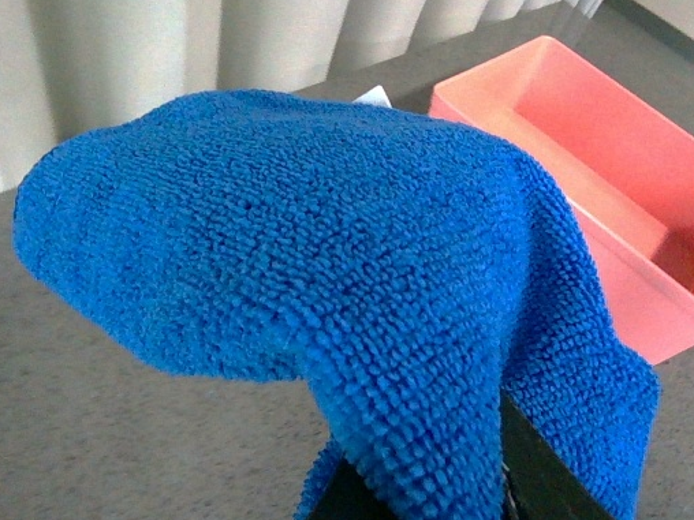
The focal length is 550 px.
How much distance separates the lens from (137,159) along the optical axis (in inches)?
4.13

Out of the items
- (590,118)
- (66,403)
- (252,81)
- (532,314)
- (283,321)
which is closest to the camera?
(283,321)

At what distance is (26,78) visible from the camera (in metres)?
0.396

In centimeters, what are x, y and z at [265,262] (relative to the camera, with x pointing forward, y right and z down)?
(7.6, -1.1, 0.0)

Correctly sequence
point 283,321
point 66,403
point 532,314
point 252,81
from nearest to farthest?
1. point 283,321
2. point 532,314
3. point 66,403
4. point 252,81

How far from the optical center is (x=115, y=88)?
459 mm

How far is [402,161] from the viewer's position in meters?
0.099

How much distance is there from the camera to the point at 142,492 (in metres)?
0.325

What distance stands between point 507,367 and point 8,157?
435 millimetres

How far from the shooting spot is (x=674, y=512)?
39.5cm

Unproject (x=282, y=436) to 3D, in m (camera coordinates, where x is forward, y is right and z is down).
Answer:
(0.366, -0.043, 0.118)

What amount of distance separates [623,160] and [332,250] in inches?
25.86

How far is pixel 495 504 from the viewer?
63 millimetres

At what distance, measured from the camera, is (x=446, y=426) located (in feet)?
0.214

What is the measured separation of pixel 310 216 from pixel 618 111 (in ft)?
2.100

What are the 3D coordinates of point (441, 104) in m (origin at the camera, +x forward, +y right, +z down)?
(0.506, 0.089, -0.146)

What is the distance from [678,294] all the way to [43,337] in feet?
1.532

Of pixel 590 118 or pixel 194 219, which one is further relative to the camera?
pixel 590 118

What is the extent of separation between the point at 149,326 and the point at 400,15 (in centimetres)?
64.7

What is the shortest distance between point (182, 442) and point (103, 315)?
0.284 metres

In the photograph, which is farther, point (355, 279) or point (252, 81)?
point (252, 81)

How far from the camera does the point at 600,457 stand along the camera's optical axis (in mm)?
104

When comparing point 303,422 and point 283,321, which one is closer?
point 283,321
